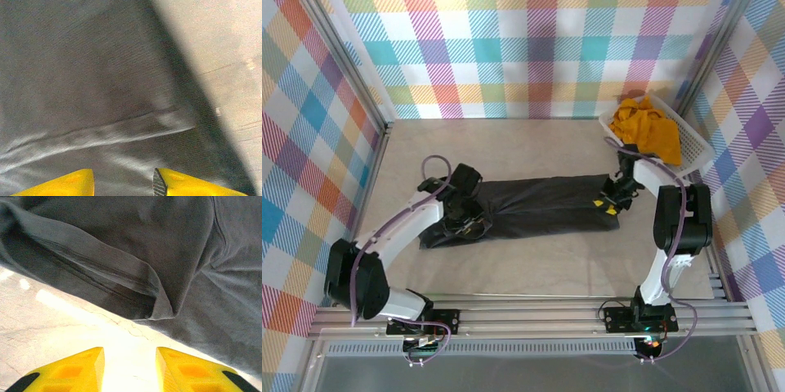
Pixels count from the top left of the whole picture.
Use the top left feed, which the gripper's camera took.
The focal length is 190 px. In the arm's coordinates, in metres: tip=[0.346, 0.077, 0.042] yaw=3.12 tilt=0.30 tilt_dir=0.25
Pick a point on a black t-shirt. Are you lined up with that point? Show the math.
Black t-shirt: at (65, 87)
Going straight down, the gripper lands at: (136, 140)
Error right in the image: about -0.041 m
Error up in the image: about 0.032 m
Image right, in the arm's axes = (cos(yaw), sin(yaw)) = (cos(3.12), sin(3.12)) = (-1.000, 0.022)
Image up, in the arm's axes = (-sin(yaw), cos(yaw)) = (-0.022, -1.000)
Move = error right * image right + error up * image up = -0.041 * (-1.000, 0.022) + 0.032 * (-0.022, -1.000) = (0.040, -0.033) m
Goal = tip + move = (0.346, 0.077) + (0.040, -0.033) = (0.386, 0.044) m
Length of the move = sqrt(0.040^2 + (-0.033)^2) = 0.052 m
Lined up (within 0.02 m)? 0.052 >= 0.02, so no
